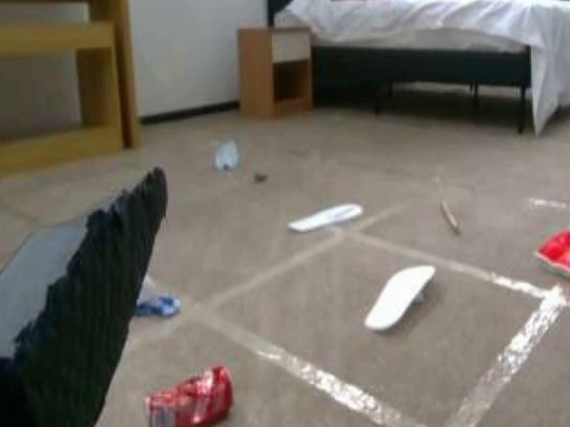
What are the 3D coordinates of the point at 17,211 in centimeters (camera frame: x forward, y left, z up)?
(186.6, 91.7, 0.8)

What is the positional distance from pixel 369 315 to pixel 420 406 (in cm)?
26.9

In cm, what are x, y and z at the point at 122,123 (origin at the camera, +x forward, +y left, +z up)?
(267.9, 81.2, 34.4)

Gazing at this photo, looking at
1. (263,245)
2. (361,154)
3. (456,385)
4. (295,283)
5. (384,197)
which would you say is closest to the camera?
(456,385)

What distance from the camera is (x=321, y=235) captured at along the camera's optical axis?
1509mm

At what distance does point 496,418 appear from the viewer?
783 millimetres

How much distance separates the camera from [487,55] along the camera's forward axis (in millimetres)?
2677

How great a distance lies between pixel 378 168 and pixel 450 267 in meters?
0.903

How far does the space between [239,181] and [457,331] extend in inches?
47.20

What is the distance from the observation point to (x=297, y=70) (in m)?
3.433

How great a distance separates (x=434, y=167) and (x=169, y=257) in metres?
1.174

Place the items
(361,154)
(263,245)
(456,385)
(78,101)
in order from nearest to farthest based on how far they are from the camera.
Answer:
1. (456,385)
2. (263,245)
3. (361,154)
4. (78,101)

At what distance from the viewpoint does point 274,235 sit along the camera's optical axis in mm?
1533

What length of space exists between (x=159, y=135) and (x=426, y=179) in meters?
1.597

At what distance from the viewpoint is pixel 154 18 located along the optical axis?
3.176 m

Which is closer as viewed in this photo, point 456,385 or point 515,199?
point 456,385

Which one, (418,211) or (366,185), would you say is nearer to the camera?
(418,211)

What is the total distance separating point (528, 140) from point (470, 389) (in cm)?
189.5

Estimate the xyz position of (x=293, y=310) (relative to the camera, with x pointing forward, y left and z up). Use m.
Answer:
(1.136, -0.023, -0.159)

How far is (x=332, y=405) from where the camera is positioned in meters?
0.848

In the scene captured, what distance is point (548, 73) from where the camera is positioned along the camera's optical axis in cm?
246.6

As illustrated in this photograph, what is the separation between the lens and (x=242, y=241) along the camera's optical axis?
1.499 meters

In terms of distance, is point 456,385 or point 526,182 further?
point 526,182
